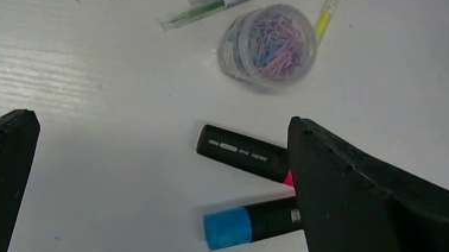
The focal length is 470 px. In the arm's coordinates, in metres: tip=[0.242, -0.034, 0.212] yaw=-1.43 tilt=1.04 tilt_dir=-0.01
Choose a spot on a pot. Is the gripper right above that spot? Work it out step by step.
Pot: at (269, 44)
Spot straight below the gripper: (102, 130)
Gap right in the image: about 0.111 m
Gap up in the image: about 0.061 m
Image right, in the arm's axes = (cos(yaw), sin(yaw)) = (cos(-1.43), sin(-1.43)) = (0.140, -0.990)
Image up, in the arm's axes = (-sin(yaw), cos(yaw)) = (0.990, 0.140)
Move = gap right * image right + gap up * image up = 0.111 * (0.140, -0.990) + 0.061 * (0.990, 0.140) = (0.076, -0.101) m
Goal = tip + move = (0.242, -0.034) + (0.076, -0.101) = (0.318, -0.135) m
Distance to move = sqrt(0.076^2 + (-0.101)^2) = 0.126 m
Lined up (within 0.02 m)? 0.126 >= 0.02, so no
